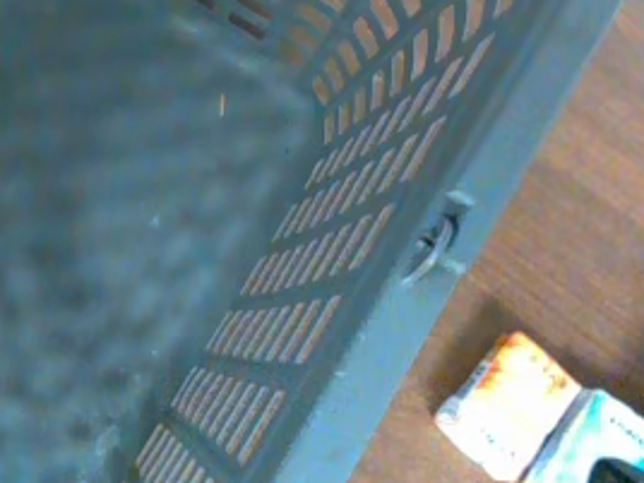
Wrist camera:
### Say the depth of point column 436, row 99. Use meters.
Maybe 0.297 m.

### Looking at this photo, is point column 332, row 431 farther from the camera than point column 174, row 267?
Nope.

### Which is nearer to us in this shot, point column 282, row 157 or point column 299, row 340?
Point column 299, row 340 is the nearer one.

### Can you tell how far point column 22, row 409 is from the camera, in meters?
Roughly 0.427 m from the viewpoint.

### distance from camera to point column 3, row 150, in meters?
The depth is 0.443 m.

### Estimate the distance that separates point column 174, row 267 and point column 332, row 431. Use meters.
My estimate is 0.254 m.

